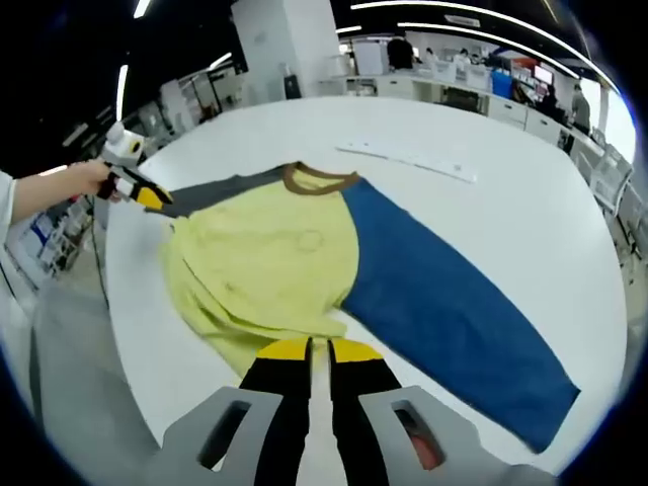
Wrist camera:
In this photo, of the point at [429, 158] and the point at [481, 314], the one closer to the camera is the point at [481, 314].
In this photo, of the point at [278, 338] and the point at [223, 317], the one closer to the camera is the point at [278, 338].
In this photo, of the point at [146, 260] and the point at [480, 308], the one closer to the camera is the point at [480, 308].
